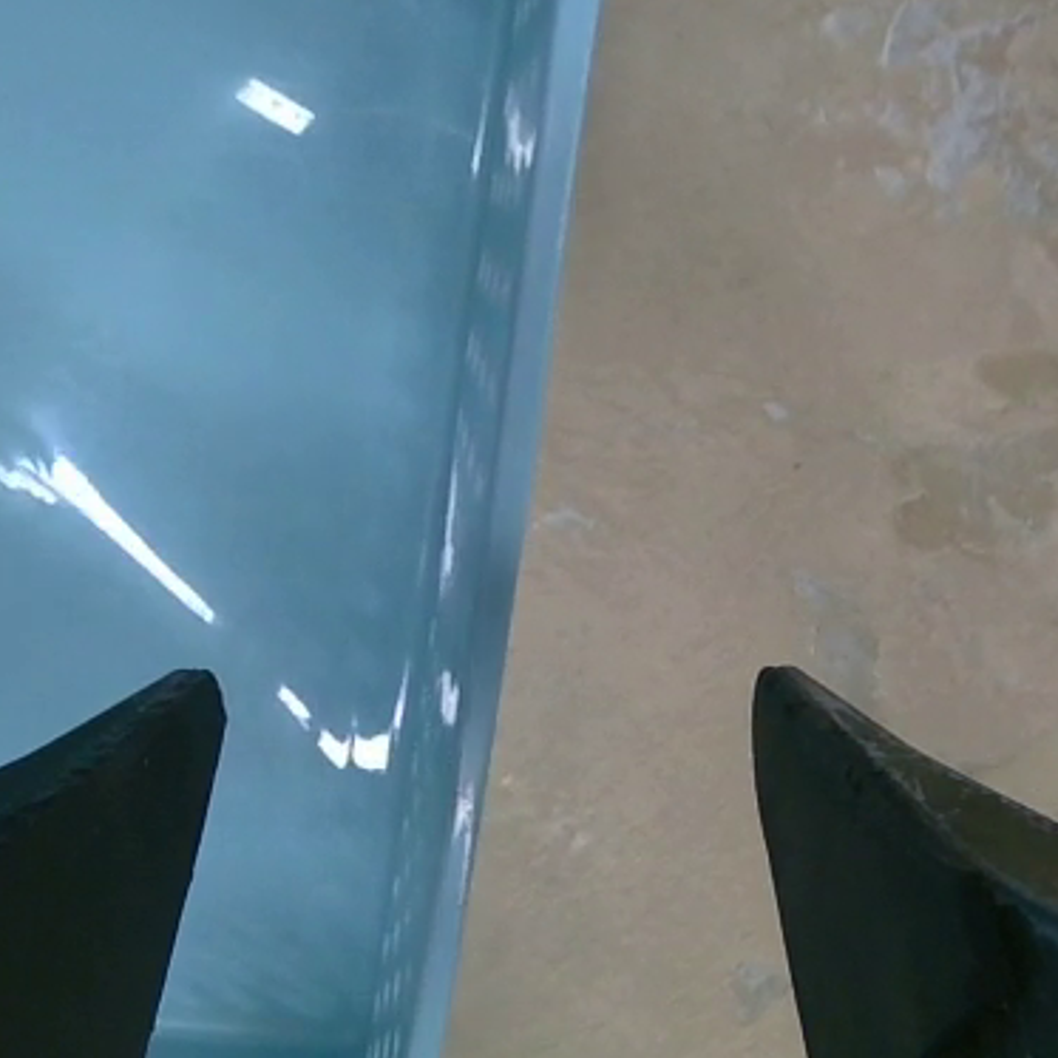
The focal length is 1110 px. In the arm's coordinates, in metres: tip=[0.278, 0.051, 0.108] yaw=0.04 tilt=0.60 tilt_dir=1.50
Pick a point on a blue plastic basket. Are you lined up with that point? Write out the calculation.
Blue plastic basket: pixel (97, 171)
Going straight down, the gripper lands at: (481, 663)
Error right in the image ~ -0.072 m
Error up in the image ~ 0.072 m
Image right, in the arm's axes = (cos(yaw), sin(yaw)) = (cos(0.04), sin(0.04)) = (0.999, 0.040)
Image up, in the arm's axes = (-sin(yaw), cos(yaw)) = (-0.040, 0.999)
Move = error right * image right + error up * image up = -0.072 * (0.999, 0.040) + 0.072 * (-0.040, 0.999) = (-0.075, 0.069) m
Goal = tip + move = (0.278, 0.051) + (-0.075, 0.069) = (0.203, 0.120) m
Length of the move = sqrt((-0.075)**2 + 0.069**2) = 0.102 m
Lined up (within 0.02 m)? 0.102 >= 0.02, so no
